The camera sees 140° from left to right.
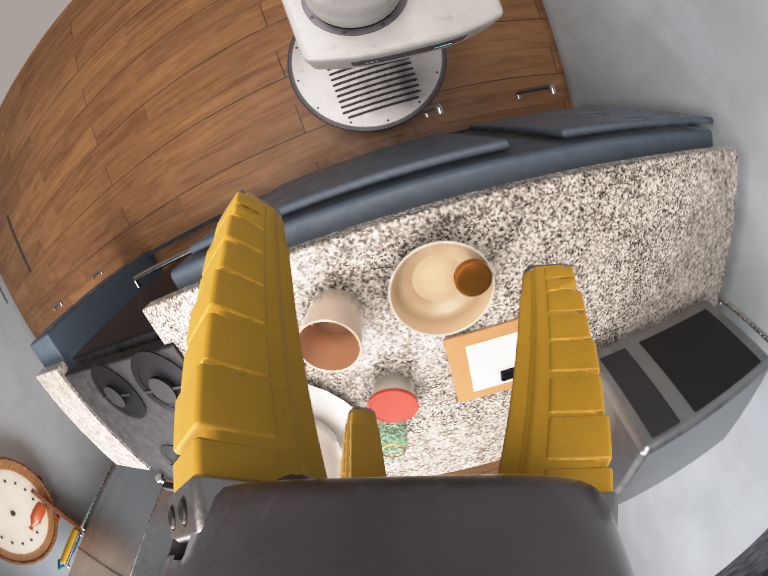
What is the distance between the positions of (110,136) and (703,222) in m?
2.48

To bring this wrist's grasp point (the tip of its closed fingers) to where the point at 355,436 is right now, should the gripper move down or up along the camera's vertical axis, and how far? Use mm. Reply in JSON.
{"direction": "down", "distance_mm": 54}

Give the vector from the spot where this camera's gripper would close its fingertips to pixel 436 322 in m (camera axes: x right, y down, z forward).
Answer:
(0.089, 0.047, 0.402)

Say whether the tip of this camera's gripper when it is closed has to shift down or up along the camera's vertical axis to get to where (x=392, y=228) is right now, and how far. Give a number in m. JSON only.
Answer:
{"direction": "up", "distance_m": 0.106}

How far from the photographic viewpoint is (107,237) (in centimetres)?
142.1

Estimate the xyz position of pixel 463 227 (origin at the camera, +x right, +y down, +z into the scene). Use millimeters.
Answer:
(128, -97, 487)

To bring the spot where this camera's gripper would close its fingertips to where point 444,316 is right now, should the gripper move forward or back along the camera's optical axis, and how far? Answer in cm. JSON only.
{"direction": "forward", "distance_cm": 40.7}

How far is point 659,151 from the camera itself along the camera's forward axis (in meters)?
0.45

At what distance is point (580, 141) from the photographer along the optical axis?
477mm

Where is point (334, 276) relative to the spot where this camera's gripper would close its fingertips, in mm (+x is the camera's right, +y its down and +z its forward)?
(-86, -32, 394)

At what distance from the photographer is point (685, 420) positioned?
0.36 metres

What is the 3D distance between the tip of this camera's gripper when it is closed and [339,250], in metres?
0.39

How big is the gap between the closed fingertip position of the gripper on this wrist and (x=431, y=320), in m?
0.41

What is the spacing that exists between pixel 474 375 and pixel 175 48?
6.013 feet

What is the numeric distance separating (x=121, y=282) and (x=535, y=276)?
1.78 meters

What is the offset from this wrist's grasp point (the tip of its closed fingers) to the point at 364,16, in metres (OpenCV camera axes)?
(-0.027, -0.351, 0.153)

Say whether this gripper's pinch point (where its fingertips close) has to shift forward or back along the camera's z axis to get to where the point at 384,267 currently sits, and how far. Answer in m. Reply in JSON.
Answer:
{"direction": "forward", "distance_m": 0.386}

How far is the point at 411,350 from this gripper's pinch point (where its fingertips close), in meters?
0.49

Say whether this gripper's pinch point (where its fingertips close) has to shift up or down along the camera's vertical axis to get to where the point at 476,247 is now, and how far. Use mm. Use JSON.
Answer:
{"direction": "up", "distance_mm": 80}

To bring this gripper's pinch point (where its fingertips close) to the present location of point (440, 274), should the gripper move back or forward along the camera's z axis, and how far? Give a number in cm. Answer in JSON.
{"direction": "forward", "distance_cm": 38.5}
